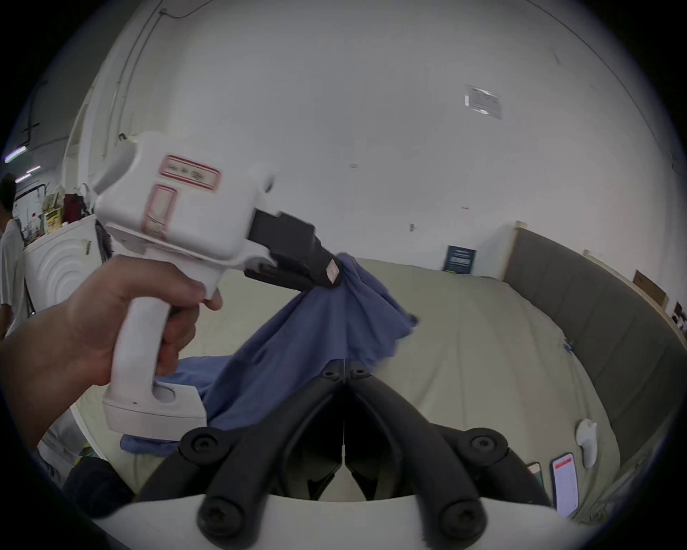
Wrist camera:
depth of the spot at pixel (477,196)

Roughly 87.3 cm

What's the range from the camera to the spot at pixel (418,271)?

Roughly 94.9 cm

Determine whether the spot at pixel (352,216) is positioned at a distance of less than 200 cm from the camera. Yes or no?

Yes

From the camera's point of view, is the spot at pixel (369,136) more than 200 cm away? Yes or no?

No

